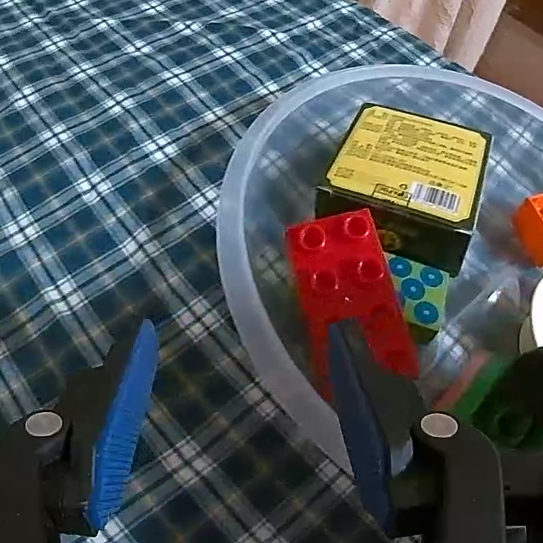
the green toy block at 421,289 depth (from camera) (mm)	185
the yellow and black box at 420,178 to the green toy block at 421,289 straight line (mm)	44
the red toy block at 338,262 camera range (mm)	170
